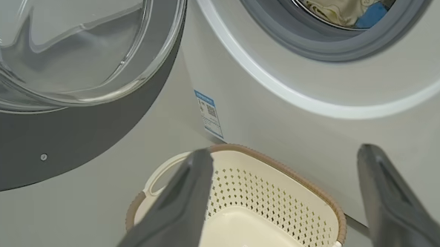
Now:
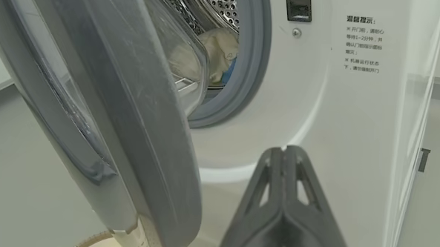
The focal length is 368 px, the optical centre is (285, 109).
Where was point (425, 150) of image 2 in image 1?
out of view
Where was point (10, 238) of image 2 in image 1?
[131, 138]
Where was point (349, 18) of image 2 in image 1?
out of view
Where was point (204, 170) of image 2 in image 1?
[326, 105]
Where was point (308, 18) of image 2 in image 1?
out of view
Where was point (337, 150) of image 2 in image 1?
out of view
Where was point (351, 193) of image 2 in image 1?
out of view
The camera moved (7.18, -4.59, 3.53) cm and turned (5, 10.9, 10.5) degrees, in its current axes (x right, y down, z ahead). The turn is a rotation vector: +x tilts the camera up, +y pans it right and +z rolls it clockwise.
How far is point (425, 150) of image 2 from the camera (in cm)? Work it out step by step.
Same point in image 1: out of view, so can't triangulate
Estimated depth ≈ 84.3 cm
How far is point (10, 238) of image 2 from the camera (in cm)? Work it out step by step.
Same point in image 1: (131, 138)
Lens distortion: too large to triangulate
Estimated depth ≈ 75.7 cm
